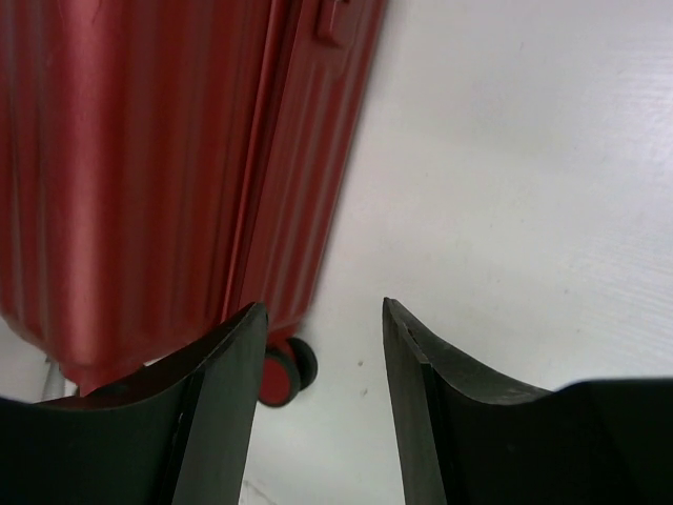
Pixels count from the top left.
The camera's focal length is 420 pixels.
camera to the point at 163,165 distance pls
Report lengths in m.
About 0.223 meters
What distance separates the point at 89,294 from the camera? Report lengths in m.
About 0.216 meters
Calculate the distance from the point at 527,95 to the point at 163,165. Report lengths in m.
About 0.245 meters
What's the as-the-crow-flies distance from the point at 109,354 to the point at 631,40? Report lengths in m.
About 0.363 meters
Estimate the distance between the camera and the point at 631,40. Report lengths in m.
About 0.254 meters
